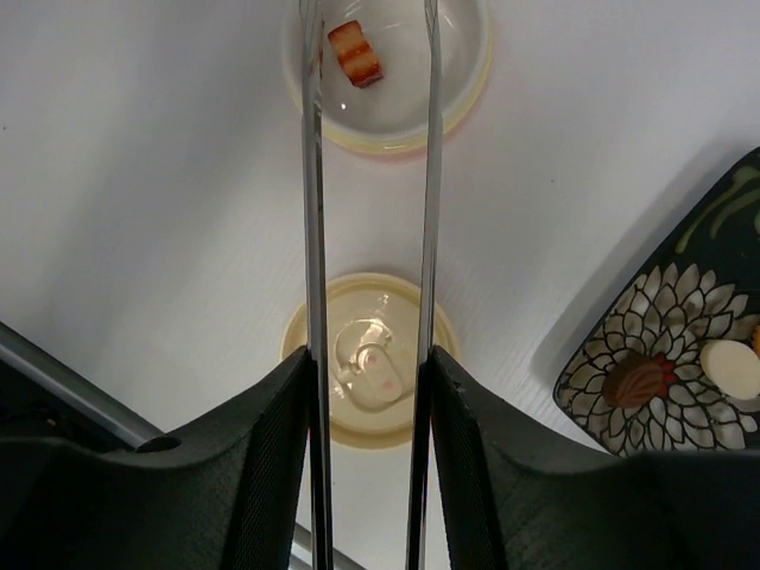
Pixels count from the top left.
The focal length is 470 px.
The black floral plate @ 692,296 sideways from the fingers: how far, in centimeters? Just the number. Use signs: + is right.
+19.2
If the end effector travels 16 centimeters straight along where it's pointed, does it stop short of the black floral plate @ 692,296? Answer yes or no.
No
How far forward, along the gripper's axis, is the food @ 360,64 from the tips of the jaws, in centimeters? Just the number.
18.5
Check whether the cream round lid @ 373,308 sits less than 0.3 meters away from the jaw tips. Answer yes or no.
Yes
